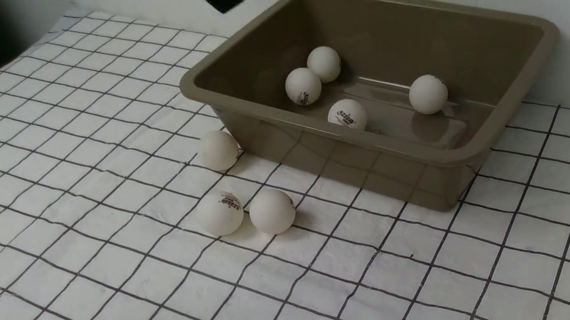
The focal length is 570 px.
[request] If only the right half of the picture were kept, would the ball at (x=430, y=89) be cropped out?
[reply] no
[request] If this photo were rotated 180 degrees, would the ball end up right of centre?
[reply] no
